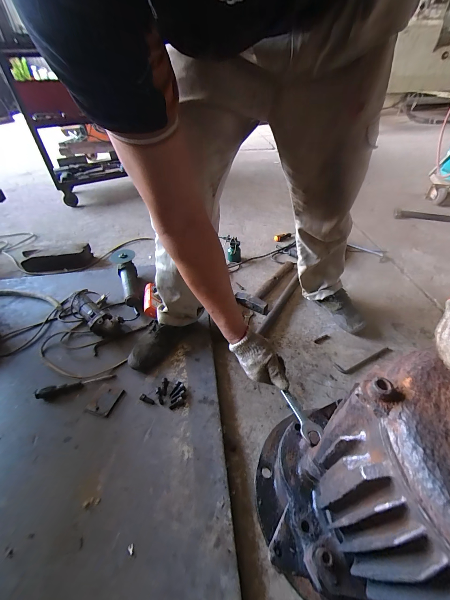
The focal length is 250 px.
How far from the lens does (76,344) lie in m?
0.80

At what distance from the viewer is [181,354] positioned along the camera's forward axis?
765 mm

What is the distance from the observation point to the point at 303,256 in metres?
0.76

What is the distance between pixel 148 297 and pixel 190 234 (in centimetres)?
54.4

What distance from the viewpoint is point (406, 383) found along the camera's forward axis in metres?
0.20

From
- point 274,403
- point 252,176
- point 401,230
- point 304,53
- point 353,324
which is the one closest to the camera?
point 304,53

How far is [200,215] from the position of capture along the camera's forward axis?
0.39 meters

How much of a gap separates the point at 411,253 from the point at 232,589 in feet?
4.38

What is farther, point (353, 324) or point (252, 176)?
point (252, 176)

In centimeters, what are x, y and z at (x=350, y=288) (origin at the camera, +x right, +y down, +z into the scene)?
(50.8, -4.7, 100.0)

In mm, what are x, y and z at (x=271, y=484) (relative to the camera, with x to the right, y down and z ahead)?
(85, 342, 459)

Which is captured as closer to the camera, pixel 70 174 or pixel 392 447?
pixel 392 447

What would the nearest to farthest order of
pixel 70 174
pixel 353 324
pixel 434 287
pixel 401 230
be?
pixel 353 324 < pixel 434 287 < pixel 401 230 < pixel 70 174

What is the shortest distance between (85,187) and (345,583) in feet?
6.99

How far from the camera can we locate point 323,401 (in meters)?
0.68

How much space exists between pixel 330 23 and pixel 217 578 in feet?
2.98

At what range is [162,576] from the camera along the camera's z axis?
0.43 metres

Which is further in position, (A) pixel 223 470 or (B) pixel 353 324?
(B) pixel 353 324

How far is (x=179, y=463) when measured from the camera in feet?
1.81

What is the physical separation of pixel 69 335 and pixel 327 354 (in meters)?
0.85

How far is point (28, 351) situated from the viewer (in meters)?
0.79

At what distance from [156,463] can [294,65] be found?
0.79 metres

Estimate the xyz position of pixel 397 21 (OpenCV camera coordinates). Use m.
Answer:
(0.264, -0.426, 0.378)
